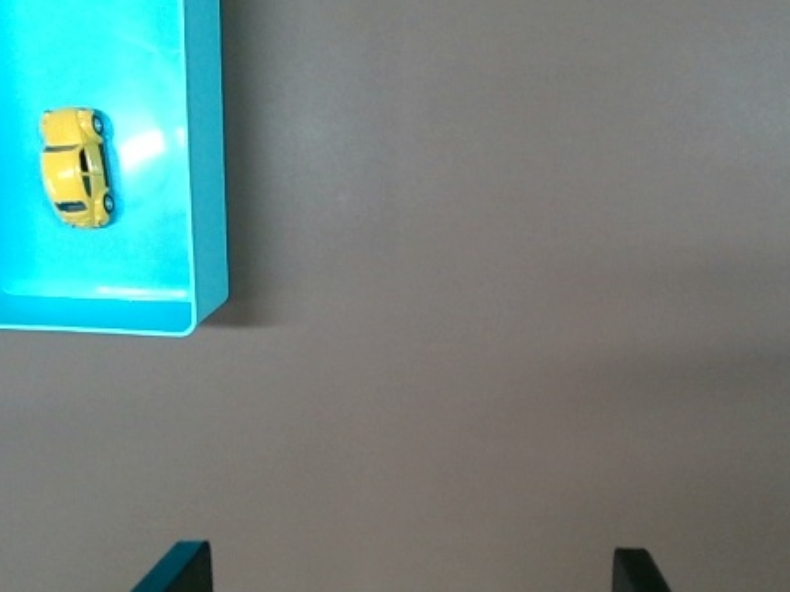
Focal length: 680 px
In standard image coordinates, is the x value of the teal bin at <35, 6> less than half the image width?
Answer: yes
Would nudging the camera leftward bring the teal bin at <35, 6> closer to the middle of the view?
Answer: yes
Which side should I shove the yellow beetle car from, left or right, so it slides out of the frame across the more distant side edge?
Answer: left
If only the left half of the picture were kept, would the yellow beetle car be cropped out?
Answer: no
